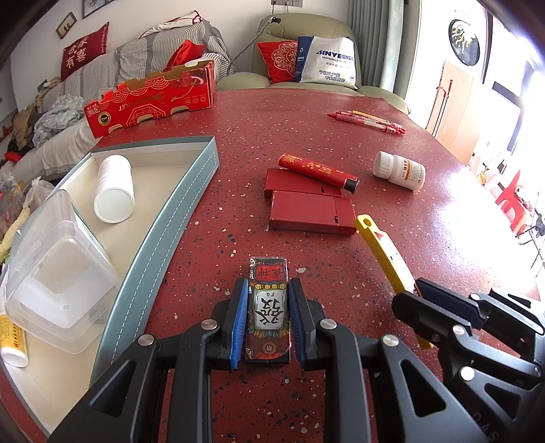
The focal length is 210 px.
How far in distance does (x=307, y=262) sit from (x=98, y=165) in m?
0.304

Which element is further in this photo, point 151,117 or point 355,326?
point 151,117

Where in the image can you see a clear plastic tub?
(58, 269)

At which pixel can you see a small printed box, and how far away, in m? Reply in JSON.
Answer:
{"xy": [268, 307], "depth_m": 0.112}

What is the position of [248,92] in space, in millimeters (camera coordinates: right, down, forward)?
(-46, -349, 434)

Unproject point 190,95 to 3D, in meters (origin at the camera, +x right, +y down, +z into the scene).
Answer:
(-0.149, -0.268, 0.325)

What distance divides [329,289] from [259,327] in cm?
5.3

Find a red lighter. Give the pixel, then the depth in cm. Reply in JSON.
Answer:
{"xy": [317, 170], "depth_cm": 17.7}

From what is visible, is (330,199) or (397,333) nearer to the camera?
(397,333)

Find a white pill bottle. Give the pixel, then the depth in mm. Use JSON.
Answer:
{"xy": [400, 170], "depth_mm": 181}

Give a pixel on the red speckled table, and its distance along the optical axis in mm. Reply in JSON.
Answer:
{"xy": [341, 273], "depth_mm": 137}

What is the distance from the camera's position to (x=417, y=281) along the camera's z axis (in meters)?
0.108

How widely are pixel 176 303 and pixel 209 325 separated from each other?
0.058m

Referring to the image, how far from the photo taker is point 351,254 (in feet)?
0.479

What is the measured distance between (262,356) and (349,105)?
49.9 centimetres

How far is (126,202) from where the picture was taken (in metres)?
0.148

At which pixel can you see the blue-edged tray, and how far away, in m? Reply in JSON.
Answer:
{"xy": [177, 222], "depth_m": 0.142}

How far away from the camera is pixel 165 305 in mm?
121

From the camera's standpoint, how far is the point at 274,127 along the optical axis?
0.282 metres

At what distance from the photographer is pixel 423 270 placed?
0.135 m

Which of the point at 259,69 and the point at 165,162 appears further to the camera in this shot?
the point at 259,69

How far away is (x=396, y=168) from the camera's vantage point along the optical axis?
0.182 metres

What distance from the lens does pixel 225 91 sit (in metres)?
0.454
